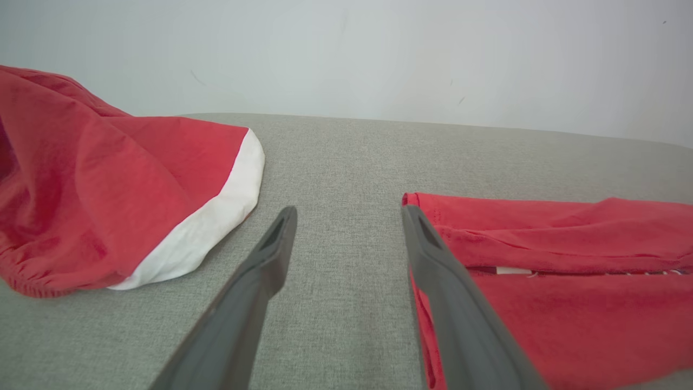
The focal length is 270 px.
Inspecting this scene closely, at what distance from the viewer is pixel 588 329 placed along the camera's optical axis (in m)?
0.159

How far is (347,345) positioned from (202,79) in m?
0.616

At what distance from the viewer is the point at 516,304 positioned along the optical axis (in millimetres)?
171

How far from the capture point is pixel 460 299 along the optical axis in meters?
0.069

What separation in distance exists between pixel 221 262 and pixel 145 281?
0.152 ft

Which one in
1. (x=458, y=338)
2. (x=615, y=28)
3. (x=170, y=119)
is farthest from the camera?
(x=615, y=28)

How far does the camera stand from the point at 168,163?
219 mm

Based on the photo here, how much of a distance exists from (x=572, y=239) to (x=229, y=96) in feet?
2.085

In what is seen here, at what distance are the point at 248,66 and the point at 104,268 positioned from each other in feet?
1.665

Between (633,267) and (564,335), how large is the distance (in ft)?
0.326

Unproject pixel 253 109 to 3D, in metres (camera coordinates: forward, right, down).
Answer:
(0.592, -0.211, -0.221)

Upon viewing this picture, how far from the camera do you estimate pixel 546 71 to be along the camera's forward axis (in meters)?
0.541

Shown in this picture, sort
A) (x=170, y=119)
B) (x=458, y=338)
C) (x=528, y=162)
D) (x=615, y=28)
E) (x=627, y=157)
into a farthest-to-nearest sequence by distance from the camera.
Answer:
(x=615, y=28) > (x=627, y=157) > (x=528, y=162) > (x=170, y=119) > (x=458, y=338)

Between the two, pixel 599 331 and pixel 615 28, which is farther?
pixel 615 28

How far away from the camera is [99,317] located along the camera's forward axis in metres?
0.158

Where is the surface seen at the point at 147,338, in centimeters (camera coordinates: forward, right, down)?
(15.1, -11.9, 7.9)

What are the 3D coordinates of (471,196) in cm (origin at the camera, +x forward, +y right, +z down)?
(25.5, 12.2, -1.0)

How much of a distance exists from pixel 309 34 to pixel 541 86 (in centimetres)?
51.0

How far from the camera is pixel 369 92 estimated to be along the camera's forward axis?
57.3 cm

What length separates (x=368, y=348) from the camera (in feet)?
0.506

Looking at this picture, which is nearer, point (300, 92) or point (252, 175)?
point (252, 175)

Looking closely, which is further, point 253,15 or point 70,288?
point 253,15

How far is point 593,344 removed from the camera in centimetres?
15.2
